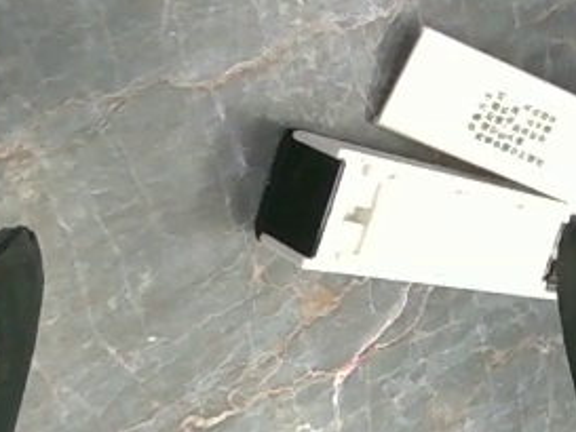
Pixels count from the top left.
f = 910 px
**camera to the spot at pixel (x=492, y=253) distance pls**
9.8in

**From the camera's viewpoint, is the spot at pixel (x=226, y=205) closer in than the spot at pixel (x=368, y=426)? Write 1 for yes and 0 for no.**
1

**Tell me the distance from the viewpoint to the spot at pixel (x=501, y=430).**
12.6in

**Measured from the camera, is the spot at pixel (x=74, y=104) farther than the spot at pixel (x=498, y=374)? Write 1 for yes and 0 for no.**
0

**Could you estimate how far the spot at pixel (x=288, y=17) is from the camera?**
8.4in

**Find the real distance, not the image one, between the spot at pixel (x=74, y=104) and the spot at pixel (x=498, y=374).**
7.1in

**Could you work out the distance between the spot at pixel (x=501, y=430) and the spot at pixel (x=492, y=253)?**
3.8in

**How distant is the spot at pixel (x=288, y=17) from the spot at pixel (x=368, y=426)?**
5.1in

